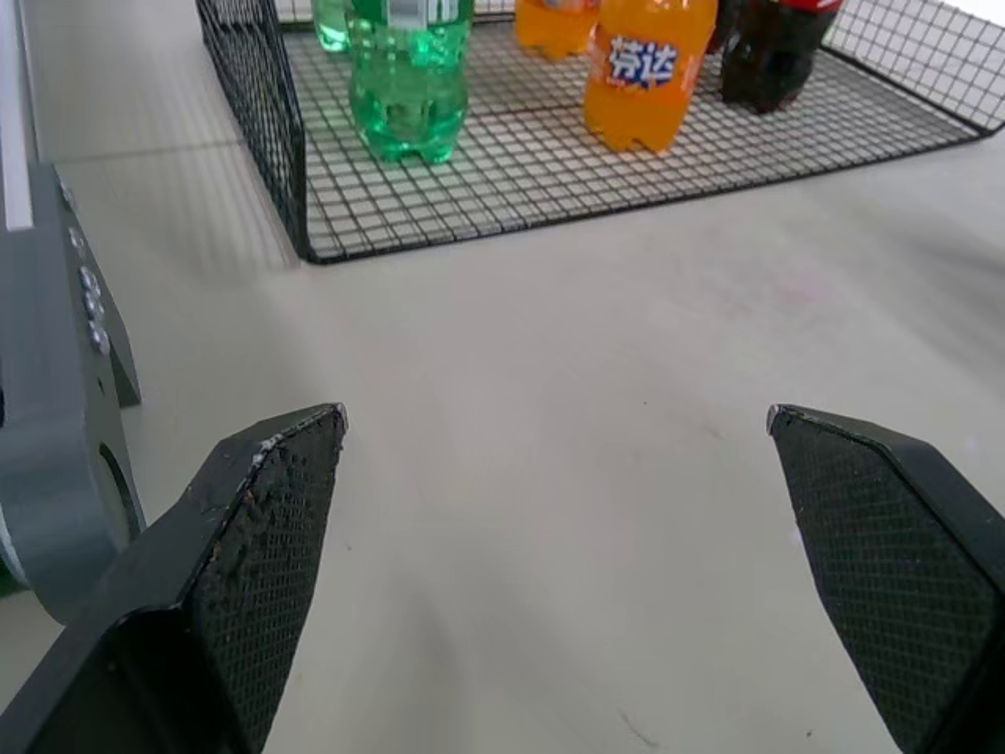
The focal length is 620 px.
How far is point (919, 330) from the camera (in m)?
0.277
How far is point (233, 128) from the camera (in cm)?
32.9
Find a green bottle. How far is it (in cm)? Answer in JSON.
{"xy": [405, 87], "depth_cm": 29.6}
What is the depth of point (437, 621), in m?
0.160
